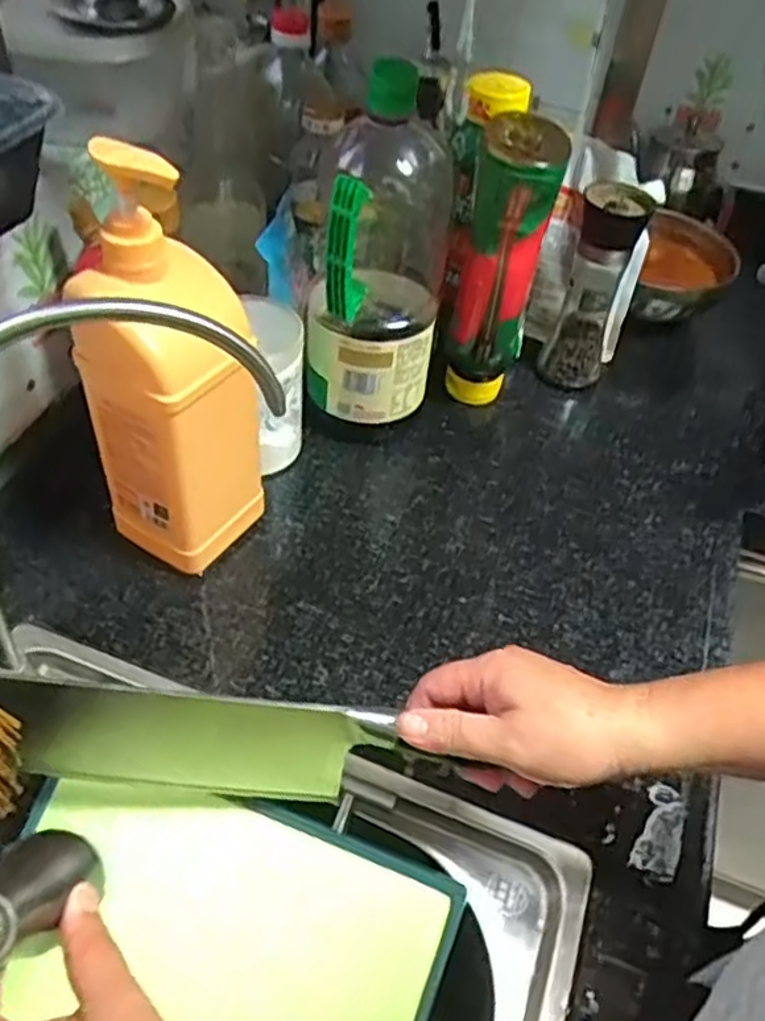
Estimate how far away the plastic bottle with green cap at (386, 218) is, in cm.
62.3
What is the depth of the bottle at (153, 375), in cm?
52.3
